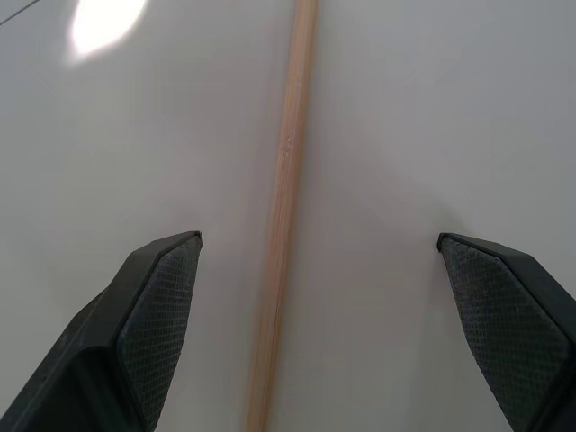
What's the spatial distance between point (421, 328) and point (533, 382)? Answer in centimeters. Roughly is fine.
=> About 4 centimeters.
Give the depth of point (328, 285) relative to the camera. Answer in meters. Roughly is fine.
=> About 0.10 meters.
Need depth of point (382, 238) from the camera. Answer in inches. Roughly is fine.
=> About 4 inches.
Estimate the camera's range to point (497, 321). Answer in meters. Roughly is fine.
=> About 0.07 meters.
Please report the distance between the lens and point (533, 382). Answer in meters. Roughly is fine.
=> About 0.06 meters.
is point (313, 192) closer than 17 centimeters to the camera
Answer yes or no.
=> Yes.
